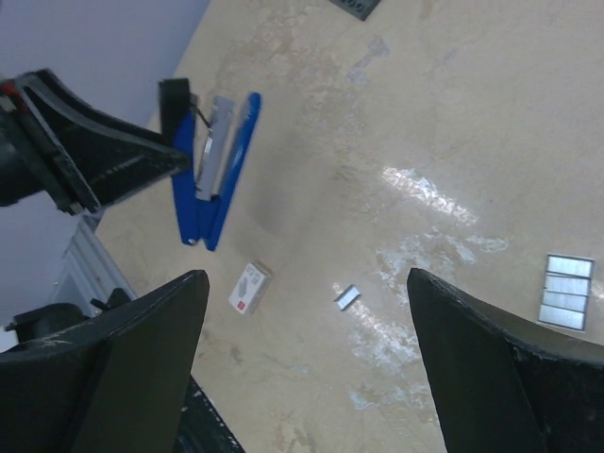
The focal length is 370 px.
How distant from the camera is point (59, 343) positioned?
0.238 ft

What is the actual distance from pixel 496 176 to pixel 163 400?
30.9 centimetres

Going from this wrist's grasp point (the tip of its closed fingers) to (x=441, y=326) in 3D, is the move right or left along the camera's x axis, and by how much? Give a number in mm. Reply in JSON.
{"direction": "right", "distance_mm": 41}

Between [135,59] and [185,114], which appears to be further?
[135,59]

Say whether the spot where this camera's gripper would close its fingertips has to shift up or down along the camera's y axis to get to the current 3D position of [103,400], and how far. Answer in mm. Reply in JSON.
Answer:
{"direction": "down", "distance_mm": 17}

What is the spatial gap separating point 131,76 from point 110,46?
0.169ft

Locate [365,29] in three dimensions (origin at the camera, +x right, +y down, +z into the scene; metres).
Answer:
(0.064, -0.231, 0.420)

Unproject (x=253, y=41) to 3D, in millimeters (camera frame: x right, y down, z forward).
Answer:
(-80, -270, 523)

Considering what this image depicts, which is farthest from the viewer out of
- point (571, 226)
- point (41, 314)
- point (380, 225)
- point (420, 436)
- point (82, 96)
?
point (82, 96)

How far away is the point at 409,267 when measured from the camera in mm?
345

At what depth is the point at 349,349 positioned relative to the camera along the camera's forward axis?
363 mm

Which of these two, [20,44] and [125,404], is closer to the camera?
[125,404]

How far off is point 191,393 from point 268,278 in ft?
0.606

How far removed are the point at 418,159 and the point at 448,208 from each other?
5.7 cm

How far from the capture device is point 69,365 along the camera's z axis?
6.5 centimetres

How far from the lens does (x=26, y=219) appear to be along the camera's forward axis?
0.626 meters

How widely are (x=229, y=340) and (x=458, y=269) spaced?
10.92 inches

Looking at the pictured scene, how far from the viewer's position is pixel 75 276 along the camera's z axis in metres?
0.670

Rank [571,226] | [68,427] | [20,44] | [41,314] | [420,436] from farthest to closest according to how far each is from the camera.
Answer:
[20,44], [41,314], [420,436], [571,226], [68,427]

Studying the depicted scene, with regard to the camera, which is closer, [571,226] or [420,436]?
[571,226]

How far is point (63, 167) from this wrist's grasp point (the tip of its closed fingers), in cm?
21.7

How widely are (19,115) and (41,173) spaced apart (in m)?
0.039

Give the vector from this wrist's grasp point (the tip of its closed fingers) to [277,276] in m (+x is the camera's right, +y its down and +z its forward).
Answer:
(-0.035, 0.032, 0.277)

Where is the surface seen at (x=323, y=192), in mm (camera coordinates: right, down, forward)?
(15, -44, 412)

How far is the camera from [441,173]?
1.129 ft

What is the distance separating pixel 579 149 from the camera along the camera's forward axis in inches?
11.33

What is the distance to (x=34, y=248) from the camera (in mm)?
659
